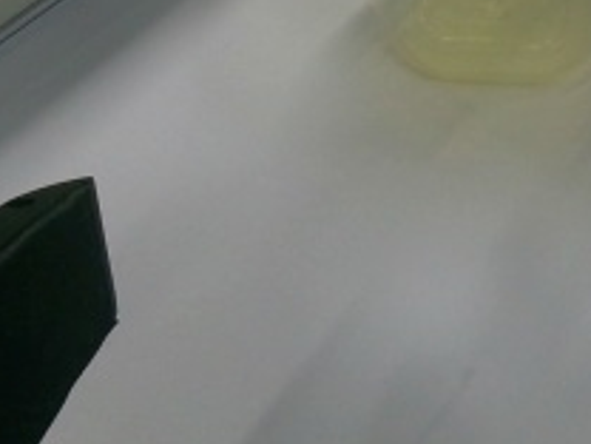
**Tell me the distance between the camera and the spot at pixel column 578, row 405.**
Roughly 5.1 inches from the viewpoint.

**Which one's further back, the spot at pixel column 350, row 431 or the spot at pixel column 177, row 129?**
It's the spot at pixel column 177, row 129.

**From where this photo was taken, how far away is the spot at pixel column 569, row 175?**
Roughly 6.3 inches.

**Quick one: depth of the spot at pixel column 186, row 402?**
5.7 inches, roughly.

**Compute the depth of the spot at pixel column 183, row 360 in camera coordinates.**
Somewhere near 5.9 inches.

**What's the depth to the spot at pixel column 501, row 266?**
It's 5.9 inches away.

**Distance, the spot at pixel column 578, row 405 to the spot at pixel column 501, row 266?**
Roughly 1.4 inches.

